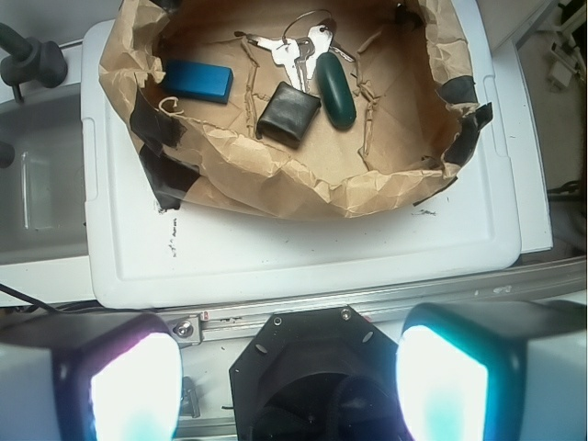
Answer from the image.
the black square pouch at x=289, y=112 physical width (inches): 1.6
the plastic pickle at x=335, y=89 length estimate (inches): 2.9
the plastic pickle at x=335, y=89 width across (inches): 1.1
